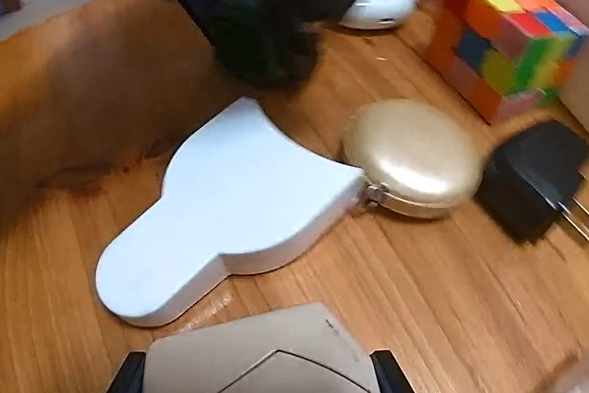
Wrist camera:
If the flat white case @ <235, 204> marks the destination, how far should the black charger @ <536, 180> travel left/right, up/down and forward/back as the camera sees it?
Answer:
left by 4.2 inches, down by 0.4 inches and forward by 0.0 inches
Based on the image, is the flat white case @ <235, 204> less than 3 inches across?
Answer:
yes
